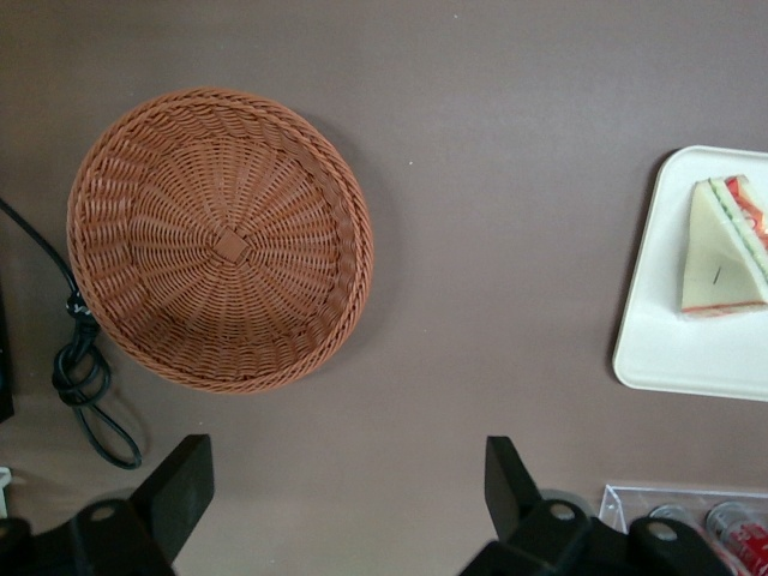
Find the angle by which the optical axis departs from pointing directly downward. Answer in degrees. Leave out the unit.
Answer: 13
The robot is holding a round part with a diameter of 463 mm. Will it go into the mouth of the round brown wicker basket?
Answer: no
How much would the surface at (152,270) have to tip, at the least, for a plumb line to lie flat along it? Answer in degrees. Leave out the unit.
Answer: 86
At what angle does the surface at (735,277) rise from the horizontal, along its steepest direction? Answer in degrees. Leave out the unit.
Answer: 87
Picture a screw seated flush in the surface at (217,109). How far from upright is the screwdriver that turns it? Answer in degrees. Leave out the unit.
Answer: 58
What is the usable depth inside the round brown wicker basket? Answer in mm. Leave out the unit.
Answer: 47
